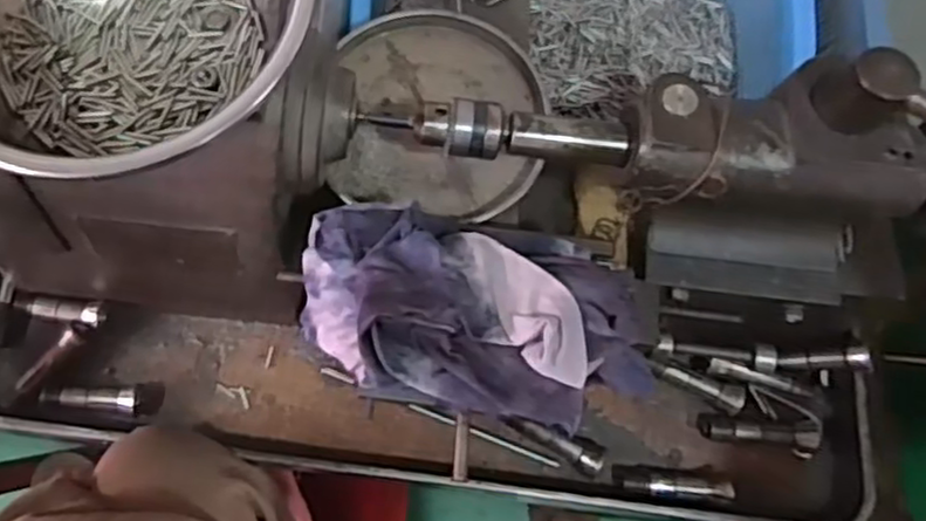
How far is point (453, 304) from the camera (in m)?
0.36
